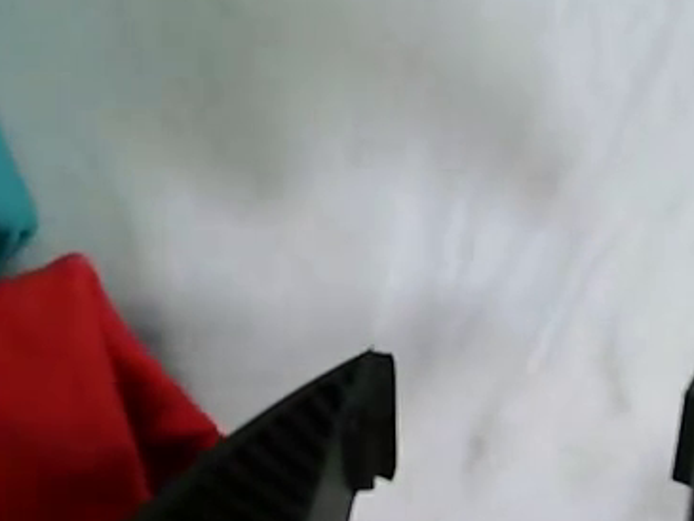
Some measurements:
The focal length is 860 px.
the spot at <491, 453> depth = 164 millimeters
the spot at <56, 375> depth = 105 millimeters
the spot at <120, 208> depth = 154 millimeters
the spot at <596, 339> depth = 154 millimeters
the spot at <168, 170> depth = 151 millimeters
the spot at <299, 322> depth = 158 millimeters
